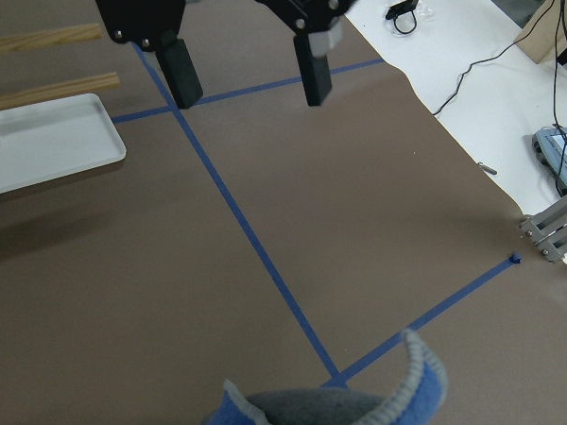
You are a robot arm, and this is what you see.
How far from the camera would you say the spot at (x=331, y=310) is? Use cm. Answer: 49.4 centimeters
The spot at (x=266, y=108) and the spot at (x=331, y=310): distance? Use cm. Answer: 31.3 centimeters
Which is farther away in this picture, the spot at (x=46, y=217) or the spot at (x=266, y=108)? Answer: the spot at (x=266, y=108)
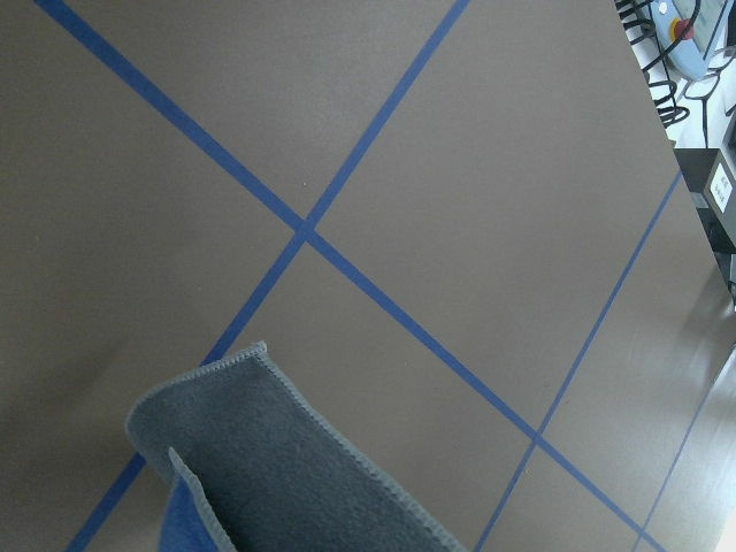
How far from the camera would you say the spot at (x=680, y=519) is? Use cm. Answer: 93.5 centimeters
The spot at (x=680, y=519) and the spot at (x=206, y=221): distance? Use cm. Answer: 99.6 centimeters
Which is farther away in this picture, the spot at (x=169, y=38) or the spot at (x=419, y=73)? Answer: the spot at (x=419, y=73)
